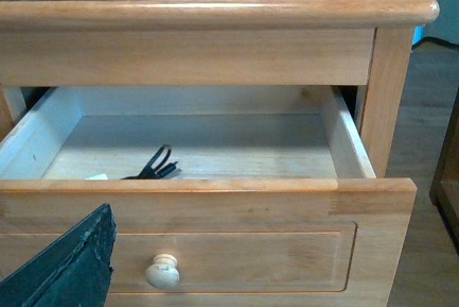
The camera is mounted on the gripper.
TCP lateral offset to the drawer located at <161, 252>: left: 7.3 cm
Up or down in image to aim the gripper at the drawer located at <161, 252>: down
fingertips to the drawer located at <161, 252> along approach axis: 15.5 cm
